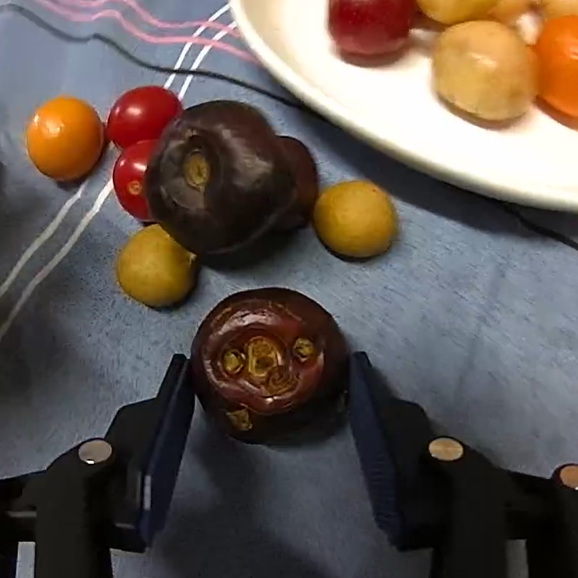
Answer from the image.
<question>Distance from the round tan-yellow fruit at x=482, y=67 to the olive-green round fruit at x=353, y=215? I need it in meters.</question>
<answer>0.078 meters</answer>
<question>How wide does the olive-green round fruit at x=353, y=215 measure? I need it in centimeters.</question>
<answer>2.7 centimeters</answer>
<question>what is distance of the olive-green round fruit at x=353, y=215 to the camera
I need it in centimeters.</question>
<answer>13.7 centimeters</answer>
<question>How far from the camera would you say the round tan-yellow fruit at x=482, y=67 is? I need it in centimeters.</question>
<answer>14.3 centimeters</answer>
